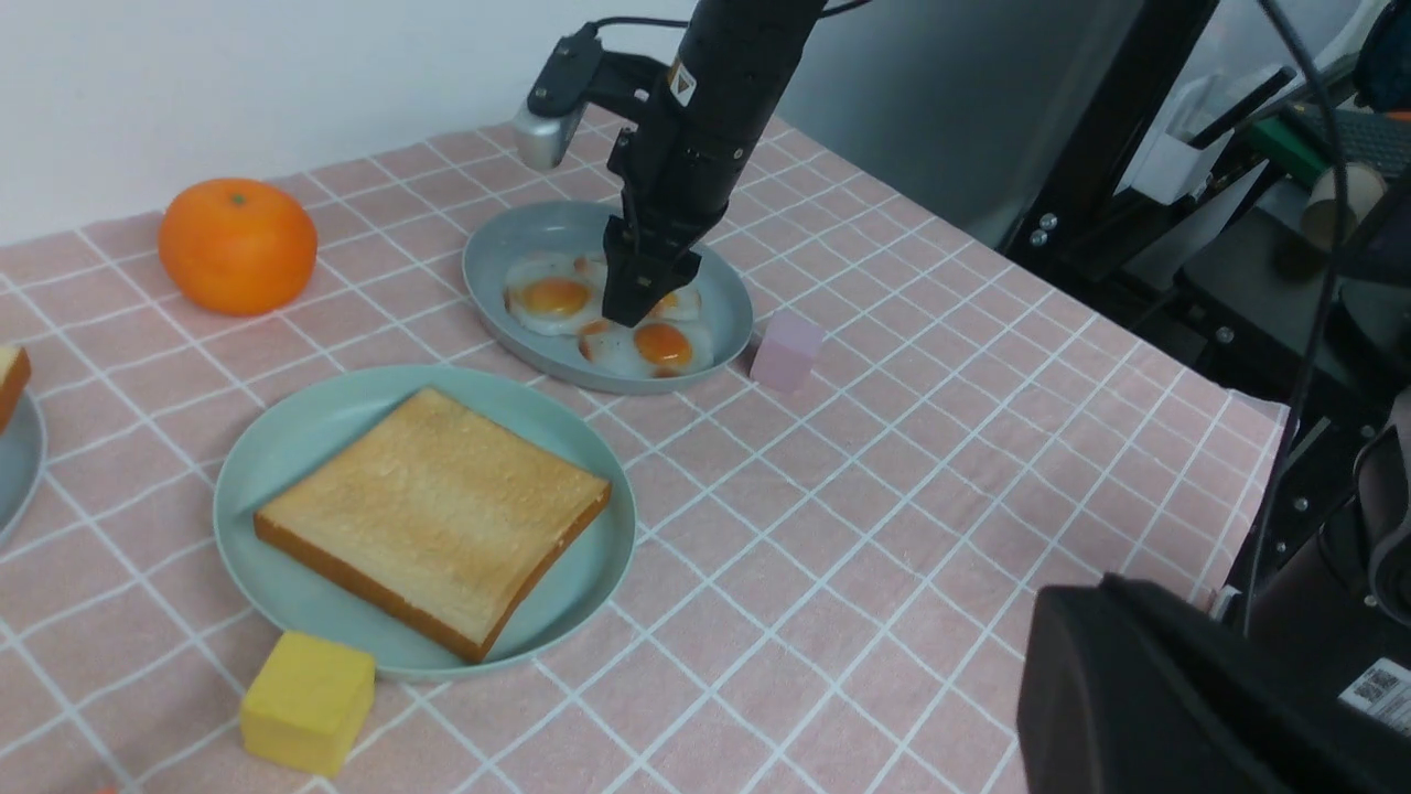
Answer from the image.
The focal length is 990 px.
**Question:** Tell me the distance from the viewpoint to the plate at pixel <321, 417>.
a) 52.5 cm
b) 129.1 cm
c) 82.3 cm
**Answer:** a)

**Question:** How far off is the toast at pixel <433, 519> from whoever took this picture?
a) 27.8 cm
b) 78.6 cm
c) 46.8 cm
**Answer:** c)

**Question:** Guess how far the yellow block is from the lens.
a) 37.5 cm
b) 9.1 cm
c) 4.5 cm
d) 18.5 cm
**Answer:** a)

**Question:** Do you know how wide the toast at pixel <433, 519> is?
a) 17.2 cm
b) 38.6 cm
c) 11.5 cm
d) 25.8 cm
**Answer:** c)

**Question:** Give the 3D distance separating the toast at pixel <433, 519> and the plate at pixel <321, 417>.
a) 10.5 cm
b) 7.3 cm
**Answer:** a)

